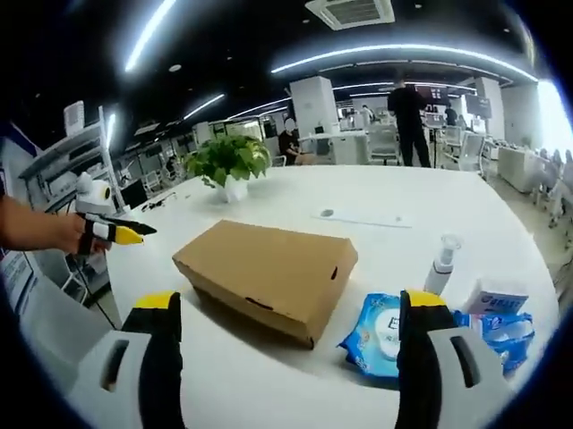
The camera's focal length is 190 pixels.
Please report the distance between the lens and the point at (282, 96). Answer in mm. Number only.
5286
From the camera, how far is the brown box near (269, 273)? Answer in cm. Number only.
24.3
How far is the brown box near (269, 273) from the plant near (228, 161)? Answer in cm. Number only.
58.4
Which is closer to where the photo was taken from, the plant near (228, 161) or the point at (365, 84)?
plant near (228, 161)
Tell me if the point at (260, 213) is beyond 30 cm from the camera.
Yes
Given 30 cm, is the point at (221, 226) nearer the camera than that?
No
